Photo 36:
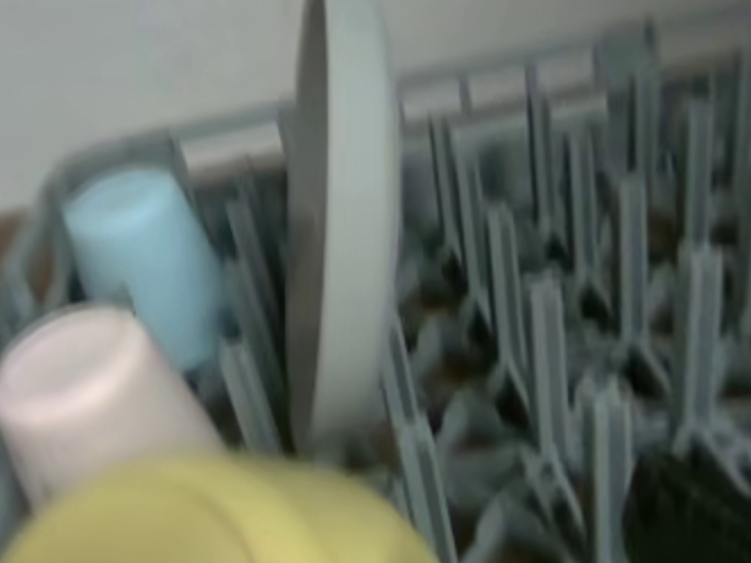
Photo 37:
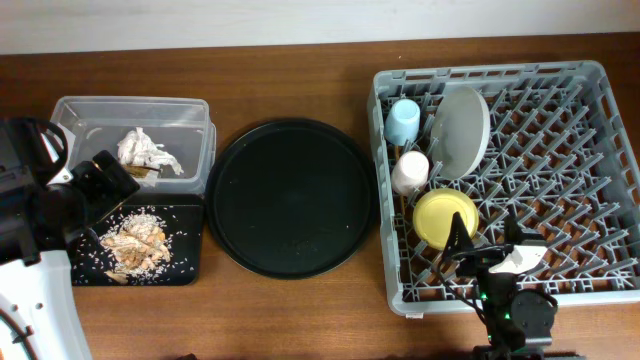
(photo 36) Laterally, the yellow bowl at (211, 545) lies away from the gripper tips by 1.2 cm to the left.
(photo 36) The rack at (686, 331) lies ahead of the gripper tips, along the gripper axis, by 14.9 cm.
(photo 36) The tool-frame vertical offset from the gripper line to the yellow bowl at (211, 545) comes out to 5.0 cm down.
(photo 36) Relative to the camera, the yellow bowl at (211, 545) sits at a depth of 14.6 cm.
